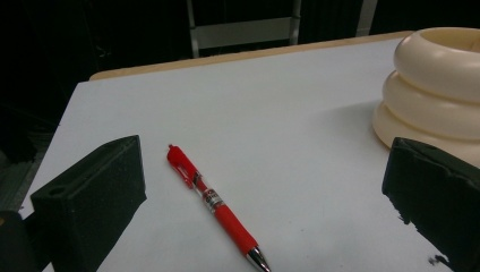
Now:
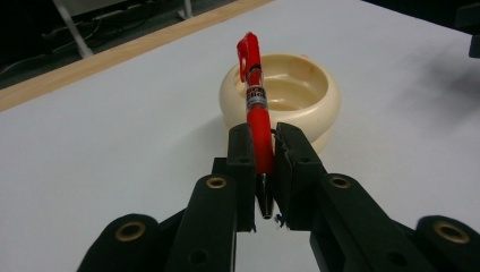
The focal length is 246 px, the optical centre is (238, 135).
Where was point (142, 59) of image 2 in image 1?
[279, 57]
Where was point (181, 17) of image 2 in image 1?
hidden
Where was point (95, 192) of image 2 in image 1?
[237, 130]
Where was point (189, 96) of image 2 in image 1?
[325, 86]
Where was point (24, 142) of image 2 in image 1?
[181, 89]
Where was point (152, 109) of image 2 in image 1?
[289, 88]
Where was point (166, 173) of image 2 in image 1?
[305, 133]
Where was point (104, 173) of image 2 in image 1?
[245, 121]
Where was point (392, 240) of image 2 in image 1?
on the gripper
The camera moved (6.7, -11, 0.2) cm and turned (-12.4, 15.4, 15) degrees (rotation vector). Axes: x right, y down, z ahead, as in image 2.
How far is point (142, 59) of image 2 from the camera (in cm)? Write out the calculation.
Match in image 1: (279, 57)
Lens distortion: small
Corrected for the turn = (279, 57) rotated by (12.4, -15.4, -15) degrees = (182, -7)
Shift in y = -7 - 59 = -66 px
Pixels from centre = -7 - 135 = -142 px
Depth = (focal length * move down - pixels from centre * move ahead) / shift = (246 * (-11) - (-142) * 0.2) / (-66) = (-2706 - (-28.4)) / (-66) = -2677.6 / (-66) = 40.6 cm
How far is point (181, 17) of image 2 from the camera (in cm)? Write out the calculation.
Match in image 1: hidden, so can't triangulate
Depth by eye ≈ 186.5 cm
